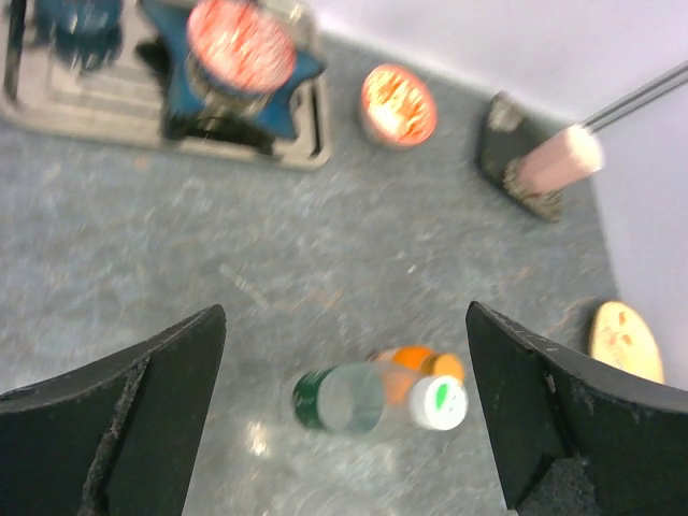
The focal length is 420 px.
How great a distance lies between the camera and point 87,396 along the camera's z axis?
0.240ft

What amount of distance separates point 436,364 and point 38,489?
1.211ft

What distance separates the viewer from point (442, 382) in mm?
262

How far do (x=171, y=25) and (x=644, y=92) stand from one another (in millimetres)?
868

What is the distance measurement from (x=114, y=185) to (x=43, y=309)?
13.3 centimetres

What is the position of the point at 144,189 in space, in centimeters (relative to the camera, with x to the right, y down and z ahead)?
(-21.1, -7.2, 43.0)

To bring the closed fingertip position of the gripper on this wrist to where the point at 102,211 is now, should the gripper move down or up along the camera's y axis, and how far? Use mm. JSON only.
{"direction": "up", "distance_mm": 66}

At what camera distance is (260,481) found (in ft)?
1.333

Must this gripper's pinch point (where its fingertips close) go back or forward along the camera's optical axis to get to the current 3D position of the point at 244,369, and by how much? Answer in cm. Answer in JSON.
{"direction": "forward", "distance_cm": 27.9}

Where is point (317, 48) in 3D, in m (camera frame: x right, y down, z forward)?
(-0.046, -0.297, 0.589)

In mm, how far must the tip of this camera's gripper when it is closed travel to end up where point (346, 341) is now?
353

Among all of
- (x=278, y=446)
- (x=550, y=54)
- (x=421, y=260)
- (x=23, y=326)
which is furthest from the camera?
(x=550, y=54)

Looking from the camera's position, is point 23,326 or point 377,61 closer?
point 23,326

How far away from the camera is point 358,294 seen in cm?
52.0

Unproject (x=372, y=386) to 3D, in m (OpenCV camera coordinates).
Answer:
(0.016, 0.091, 0.301)

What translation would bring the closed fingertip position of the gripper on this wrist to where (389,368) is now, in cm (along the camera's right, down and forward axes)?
(3.1, 6.1, 16.1)

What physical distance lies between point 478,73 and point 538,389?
30.84 inches

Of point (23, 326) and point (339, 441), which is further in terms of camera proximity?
point (339, 441)

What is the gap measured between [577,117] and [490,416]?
980mm

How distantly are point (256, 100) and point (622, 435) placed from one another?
489mm

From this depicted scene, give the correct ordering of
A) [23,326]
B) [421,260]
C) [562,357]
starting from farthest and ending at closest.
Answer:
[421,260] > [23,326] > [562,357]

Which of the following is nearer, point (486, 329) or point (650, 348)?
point (486, 329)

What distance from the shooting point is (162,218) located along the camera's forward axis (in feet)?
1.413

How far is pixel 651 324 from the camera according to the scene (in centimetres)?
79.9

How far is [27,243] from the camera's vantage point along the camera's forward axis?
36.8cm

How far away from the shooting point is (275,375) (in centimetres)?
44.2

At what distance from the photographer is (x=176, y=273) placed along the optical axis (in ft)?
1.385
